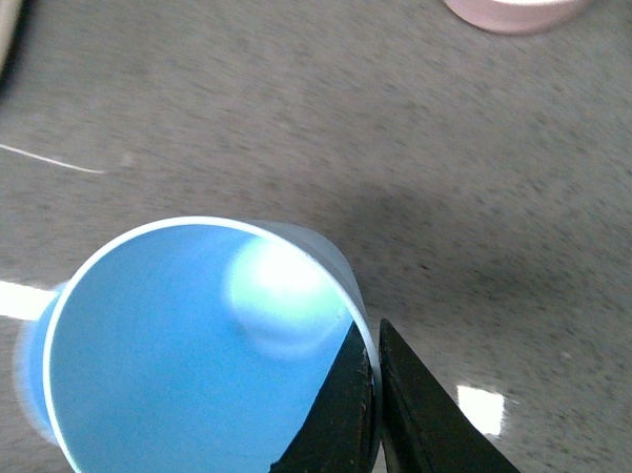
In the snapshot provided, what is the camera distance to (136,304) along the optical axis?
0.123 metres

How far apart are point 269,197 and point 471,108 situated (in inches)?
5.19

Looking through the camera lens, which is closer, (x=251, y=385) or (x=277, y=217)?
(x=251, y=385)

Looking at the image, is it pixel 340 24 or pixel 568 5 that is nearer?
pixel 568 5

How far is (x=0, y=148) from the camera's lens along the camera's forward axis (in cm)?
31.7

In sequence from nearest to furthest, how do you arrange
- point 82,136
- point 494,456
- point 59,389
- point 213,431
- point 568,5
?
point 494,456
point 59,389
point 213,431
point 568,5
point 82,136

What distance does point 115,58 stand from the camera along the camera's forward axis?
304mm

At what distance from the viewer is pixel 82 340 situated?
0.342ft

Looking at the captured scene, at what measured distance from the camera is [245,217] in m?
0.266

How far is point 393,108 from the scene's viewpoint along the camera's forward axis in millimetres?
253

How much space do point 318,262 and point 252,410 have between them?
87 millimetres

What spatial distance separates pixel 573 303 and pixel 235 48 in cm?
25.9

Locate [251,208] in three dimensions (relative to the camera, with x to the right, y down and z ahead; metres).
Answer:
(-0.040, -0.018, 0.266)

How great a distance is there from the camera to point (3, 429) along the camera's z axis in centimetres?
28.7

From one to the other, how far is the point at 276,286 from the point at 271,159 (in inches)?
4.43

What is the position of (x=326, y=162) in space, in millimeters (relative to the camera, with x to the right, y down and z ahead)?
(7, -46, 259)

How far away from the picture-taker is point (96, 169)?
0.972 ft

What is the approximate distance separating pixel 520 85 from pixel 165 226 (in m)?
0.225

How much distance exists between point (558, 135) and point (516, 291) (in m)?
0.091

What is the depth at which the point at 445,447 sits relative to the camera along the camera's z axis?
0.203 ft

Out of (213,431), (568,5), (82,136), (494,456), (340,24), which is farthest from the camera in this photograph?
(82,136)

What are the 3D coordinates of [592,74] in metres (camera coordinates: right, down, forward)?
(0.155, -0.091, 0.229)
